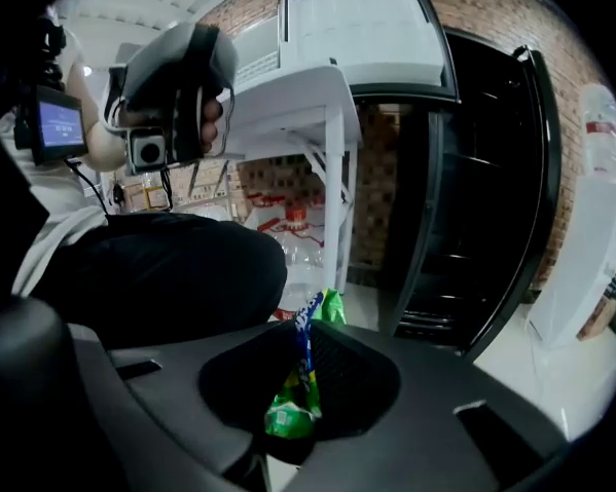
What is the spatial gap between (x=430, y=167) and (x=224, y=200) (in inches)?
40.99

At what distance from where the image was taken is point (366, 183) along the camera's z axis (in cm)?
65.3

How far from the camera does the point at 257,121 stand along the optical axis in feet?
0.843

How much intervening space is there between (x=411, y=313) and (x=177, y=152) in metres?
0.703

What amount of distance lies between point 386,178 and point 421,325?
605mm

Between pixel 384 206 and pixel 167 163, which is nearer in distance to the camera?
pixel 167 163

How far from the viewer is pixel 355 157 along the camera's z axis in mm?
520

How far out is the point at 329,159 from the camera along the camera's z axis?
0.252m

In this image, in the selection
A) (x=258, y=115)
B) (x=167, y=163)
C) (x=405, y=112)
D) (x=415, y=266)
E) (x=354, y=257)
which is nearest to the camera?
(x=167, y=163)

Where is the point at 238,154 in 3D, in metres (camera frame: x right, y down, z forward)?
(-0.351, -0.462, 0.676)

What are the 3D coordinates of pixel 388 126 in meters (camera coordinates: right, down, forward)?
(0.335, -0.492, 0.509)

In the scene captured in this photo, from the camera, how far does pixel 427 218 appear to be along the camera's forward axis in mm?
293

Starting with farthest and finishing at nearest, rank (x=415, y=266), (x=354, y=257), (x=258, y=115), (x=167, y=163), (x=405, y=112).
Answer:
(x=354, y=257) > (x=405, y=112) > (x=415, y=266) > (x=258, y=115) > (x=167, y=163)

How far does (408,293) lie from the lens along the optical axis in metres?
0.360

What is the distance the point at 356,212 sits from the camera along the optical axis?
728mm

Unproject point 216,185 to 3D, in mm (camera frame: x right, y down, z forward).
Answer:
(-676, -448, 1006)

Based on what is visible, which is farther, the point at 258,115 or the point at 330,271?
the point at 330,271

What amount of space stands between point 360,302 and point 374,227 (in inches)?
14.82

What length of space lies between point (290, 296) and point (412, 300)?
42.2cm

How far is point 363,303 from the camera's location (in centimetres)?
72.5

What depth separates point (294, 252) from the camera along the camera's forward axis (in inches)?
15.99

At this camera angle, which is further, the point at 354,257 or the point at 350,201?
the point at 354,257

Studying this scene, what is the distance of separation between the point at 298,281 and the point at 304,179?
1.845 feet
